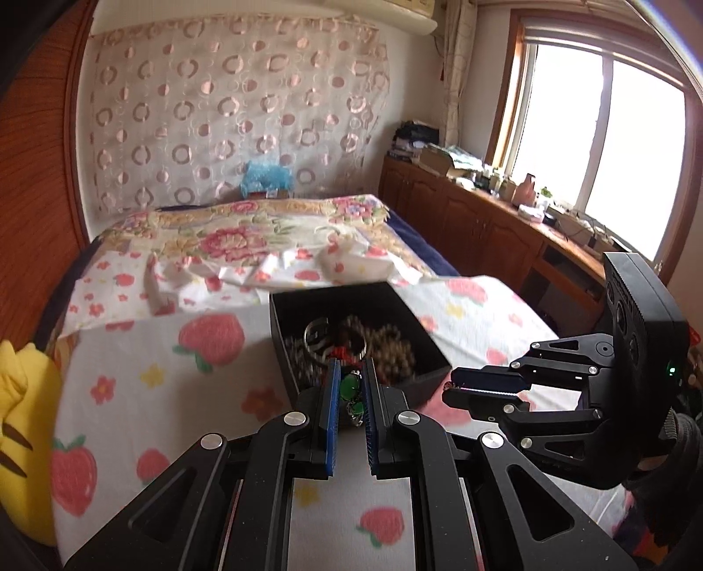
Question: How far would I have to move to get from point (207, 165) to point (395, 515) in a straight line? I need it in cm. No need to be exact. Number only.
Answer: 206

Question: Which has more distance from the camera: point (395, 515) or point (323, 445)?
Answer: point (395, 515)

Question: How far is it from point (274, 220) over to point (284, 422)? I need it in cm. No need to be exact. Number only.
Answer: 119

Question: Distance, point (323, 445) to point (421, 392)? I need it in cm. No need to be exact. Number only.
Answer: 16

Question: i need the depth for point (284, 422)
I need it in cm. No need to be exact. Number only.
Answer: 8

Question: Which is farther away in this picture, point (288, 300) or point (274, 220)?
Answer: point (274, 220)

